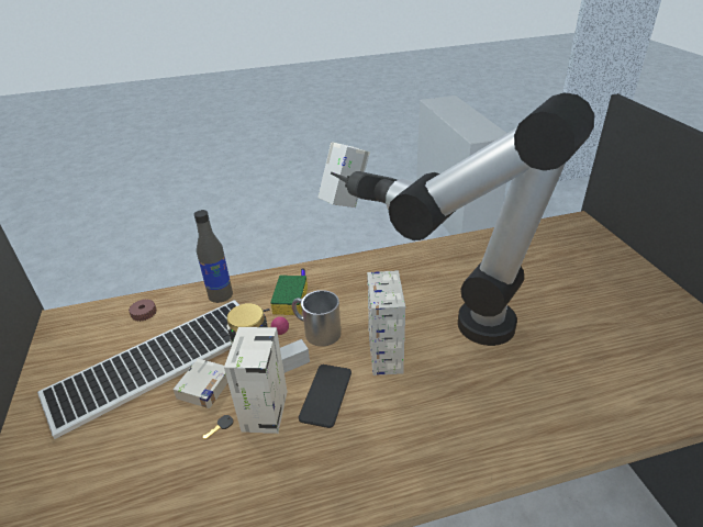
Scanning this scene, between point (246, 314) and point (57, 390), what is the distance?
398 mm

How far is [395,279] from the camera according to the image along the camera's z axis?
991mm

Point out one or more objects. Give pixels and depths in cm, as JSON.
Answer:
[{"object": "box", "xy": [257, 379], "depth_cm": 84.4}, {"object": "gear", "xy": [143, 310], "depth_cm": 119.2}, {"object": "sponge", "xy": [288, 293], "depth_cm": 119.2}]

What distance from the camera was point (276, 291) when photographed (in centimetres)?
120.0

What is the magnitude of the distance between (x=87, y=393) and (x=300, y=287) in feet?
1.602

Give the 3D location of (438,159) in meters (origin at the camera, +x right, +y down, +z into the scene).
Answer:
(0.429, -0.510, 2.523)

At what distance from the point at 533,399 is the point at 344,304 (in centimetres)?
46.1

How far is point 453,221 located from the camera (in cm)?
249.1

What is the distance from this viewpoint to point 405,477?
2.794 feet

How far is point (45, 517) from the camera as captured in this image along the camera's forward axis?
2.685 feet

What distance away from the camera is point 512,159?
0.838 metres

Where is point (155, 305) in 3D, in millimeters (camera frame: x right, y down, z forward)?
(-463, 100, 1212)

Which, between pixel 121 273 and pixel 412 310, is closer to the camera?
pixel 412 310

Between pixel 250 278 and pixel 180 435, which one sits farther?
pixel 250 278

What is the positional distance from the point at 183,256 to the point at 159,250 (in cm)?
14.5

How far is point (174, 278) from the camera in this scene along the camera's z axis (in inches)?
92.62

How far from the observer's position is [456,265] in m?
1.319

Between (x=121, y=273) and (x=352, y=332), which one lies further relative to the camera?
(x=121, y=273)
